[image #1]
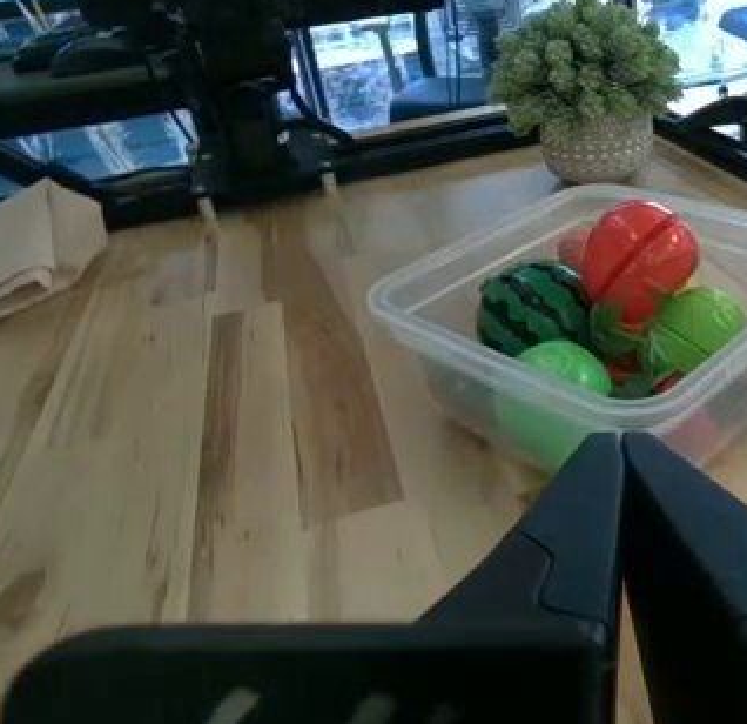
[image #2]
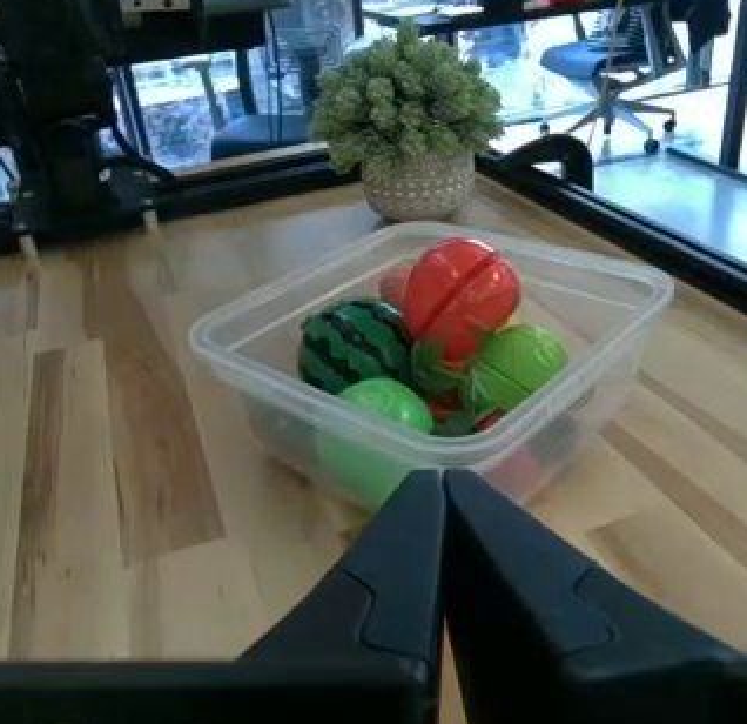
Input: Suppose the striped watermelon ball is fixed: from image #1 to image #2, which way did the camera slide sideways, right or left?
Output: Right
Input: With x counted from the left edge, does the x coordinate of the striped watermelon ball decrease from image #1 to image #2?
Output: Yes
